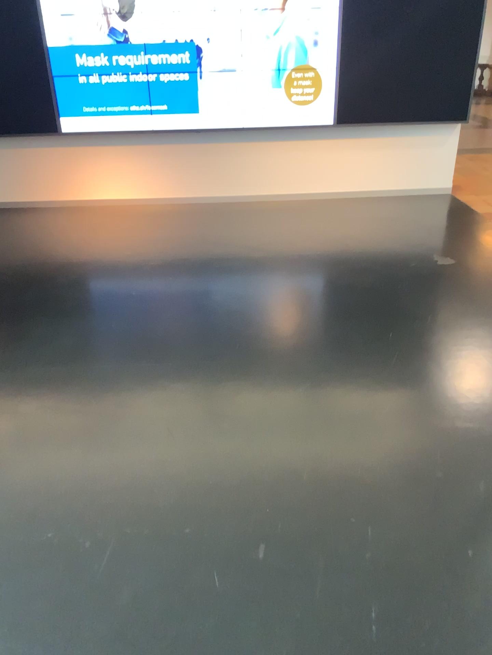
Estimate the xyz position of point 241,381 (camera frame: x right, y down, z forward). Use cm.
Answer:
(-2, 37, 327)

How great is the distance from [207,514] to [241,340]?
5.13 feet

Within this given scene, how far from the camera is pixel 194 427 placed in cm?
287

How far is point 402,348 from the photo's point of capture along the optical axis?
3594 mm

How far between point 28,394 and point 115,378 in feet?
1.64

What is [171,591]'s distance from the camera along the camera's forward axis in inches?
78.9

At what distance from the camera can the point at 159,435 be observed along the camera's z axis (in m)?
2.81

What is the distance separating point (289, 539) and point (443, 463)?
884 millimetres

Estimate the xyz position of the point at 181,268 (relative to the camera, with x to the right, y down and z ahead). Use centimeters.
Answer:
(-57, -47, 493)

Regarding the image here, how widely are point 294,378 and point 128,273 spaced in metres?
2.17

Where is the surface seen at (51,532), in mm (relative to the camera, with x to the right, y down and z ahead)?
(-800, 877, 2248)

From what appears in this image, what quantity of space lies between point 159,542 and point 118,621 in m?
0.35

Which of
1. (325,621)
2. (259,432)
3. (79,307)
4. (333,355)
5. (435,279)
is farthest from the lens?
(435,279)

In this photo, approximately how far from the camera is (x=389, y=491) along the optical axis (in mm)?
2436

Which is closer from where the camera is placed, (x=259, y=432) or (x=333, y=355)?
(x=259, y=432)

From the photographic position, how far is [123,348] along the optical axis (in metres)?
3.63

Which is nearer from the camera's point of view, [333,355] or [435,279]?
[333,355]

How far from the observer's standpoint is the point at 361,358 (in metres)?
3.49

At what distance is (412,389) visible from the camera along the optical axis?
3.17 meters

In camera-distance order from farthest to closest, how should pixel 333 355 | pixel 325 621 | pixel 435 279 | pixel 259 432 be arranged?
pixel 435 279, pixel 333 355, pixel 259 432, pixel 325 621

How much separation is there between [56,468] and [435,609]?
5.70 ft

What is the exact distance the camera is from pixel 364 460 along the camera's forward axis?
2619mm
